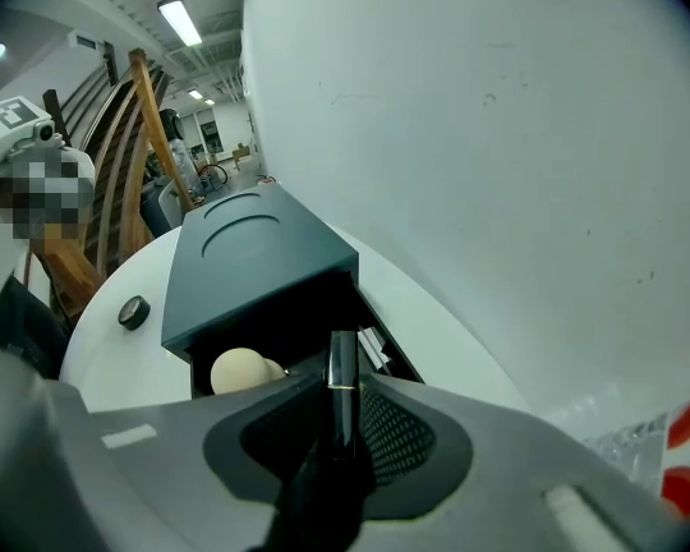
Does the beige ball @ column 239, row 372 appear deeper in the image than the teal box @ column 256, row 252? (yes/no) no
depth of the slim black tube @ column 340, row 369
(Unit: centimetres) about 11.3 cm
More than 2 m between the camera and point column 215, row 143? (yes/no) yes
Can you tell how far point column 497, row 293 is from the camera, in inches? about 4.7 in
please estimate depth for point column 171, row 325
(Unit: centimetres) about 10.2 cm
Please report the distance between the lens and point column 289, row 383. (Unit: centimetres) about 9.0 cm
